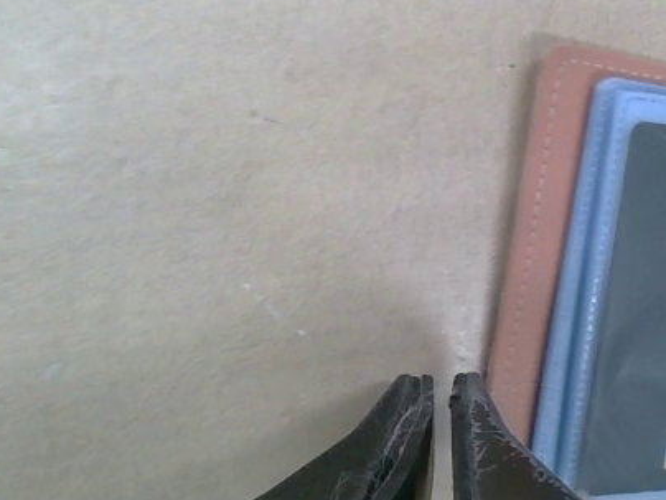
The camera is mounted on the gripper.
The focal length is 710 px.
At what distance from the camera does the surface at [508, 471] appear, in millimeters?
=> 87
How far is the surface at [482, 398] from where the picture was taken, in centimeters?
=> 12.1
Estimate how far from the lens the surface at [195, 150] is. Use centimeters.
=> 14.6
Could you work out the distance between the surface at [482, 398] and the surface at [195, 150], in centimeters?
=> 7.3
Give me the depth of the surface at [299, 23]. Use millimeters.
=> 143
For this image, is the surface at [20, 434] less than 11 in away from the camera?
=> yes
